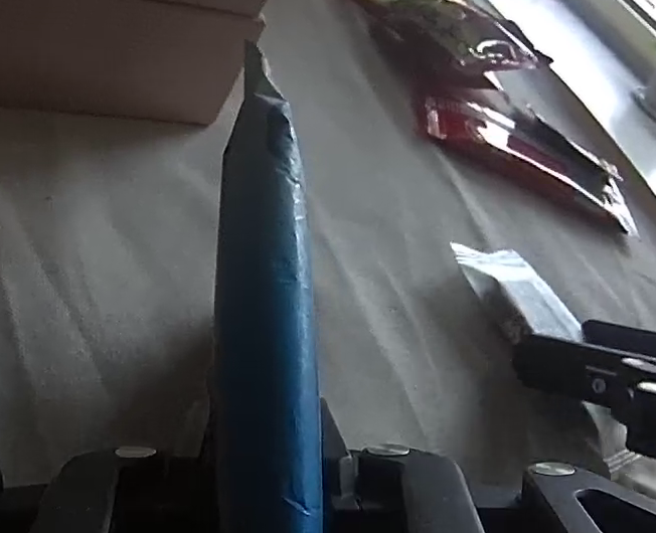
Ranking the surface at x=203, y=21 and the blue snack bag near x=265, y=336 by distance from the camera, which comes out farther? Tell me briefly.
The surface at x=203, y=21, by depth.
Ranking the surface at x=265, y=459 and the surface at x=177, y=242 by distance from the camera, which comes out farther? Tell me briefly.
The surface at x=177, y=242, by depth.
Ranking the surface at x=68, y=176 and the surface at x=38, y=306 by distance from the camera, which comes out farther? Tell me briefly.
The surface at x=68, y=176, by depth.
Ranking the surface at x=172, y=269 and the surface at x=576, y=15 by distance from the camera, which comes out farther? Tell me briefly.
The surface at x=576, y=15, by depth.
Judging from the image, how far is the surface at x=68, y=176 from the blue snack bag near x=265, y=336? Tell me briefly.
Roughly 15.2 centimetres in a straight line.
